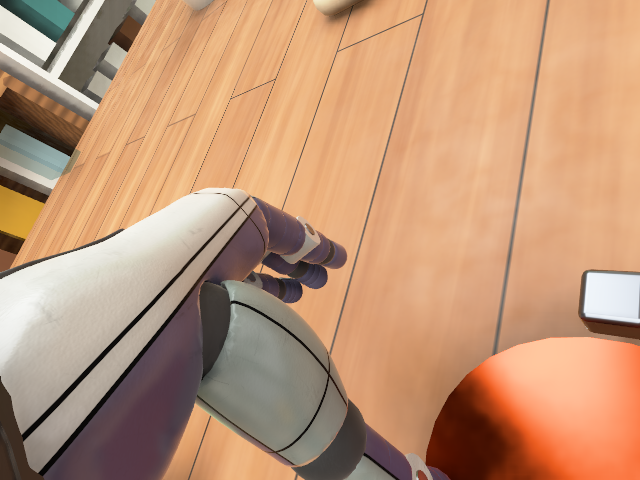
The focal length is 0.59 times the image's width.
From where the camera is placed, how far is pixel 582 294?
139 millimetres

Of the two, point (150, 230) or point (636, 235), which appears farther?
point (636, 235)

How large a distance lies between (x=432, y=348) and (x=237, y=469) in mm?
177

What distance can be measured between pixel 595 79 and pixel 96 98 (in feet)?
7.13

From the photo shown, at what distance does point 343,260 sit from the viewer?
7.92 inches

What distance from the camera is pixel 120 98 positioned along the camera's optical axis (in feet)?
3.87

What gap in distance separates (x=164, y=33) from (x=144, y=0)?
1167 millimetres

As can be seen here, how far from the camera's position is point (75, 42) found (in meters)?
1.66

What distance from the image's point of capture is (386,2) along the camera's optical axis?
417 millimetres

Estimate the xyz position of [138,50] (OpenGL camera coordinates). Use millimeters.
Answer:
(-628, 656, -1324)

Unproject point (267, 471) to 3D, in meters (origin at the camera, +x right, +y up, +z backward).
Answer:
(-0.037, -0.162, -0.267)

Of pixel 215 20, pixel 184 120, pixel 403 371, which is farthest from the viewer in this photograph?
pixel 215 20

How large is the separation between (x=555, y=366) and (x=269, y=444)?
0.337ft

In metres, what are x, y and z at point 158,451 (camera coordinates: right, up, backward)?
(-0.026, -0.034, -0.062)

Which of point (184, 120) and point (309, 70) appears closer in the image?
point (309, 70)

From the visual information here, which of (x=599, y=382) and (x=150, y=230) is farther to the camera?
(x=599, y=382)

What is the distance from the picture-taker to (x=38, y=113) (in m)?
1.69

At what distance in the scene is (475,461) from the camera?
134 millimetres

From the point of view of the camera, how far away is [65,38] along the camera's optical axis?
6.745 ft

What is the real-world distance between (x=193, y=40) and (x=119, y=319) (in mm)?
992

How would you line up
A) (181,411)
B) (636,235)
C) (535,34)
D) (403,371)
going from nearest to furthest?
(181,411), (636,235), (403,371), (535,34)

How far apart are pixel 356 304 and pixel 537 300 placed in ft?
0.38

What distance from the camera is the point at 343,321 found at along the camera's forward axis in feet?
0.91
